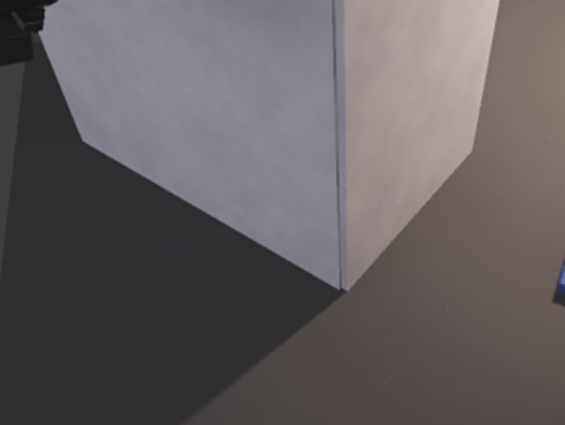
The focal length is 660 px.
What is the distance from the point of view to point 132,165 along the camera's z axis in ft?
2.625

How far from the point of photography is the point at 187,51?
578 mm

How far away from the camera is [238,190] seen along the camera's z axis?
67.1 cm

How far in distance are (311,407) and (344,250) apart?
0.146m

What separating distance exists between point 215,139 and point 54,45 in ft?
0.751

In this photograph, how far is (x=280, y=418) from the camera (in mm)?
573

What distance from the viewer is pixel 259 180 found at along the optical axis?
0.631 meters

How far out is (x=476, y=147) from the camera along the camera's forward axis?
79.0 cm

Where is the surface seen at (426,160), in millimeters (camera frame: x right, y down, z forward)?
(150, -54, 677)

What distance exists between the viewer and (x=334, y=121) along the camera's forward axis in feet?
1.658

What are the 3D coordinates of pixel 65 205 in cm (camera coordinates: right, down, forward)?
(-24.3, -0.7, 77.5)

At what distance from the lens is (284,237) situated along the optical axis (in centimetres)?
66.8

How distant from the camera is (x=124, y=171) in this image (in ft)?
2.647

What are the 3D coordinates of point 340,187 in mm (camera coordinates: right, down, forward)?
(49, -21, 559)

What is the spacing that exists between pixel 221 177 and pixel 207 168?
0.067 ft
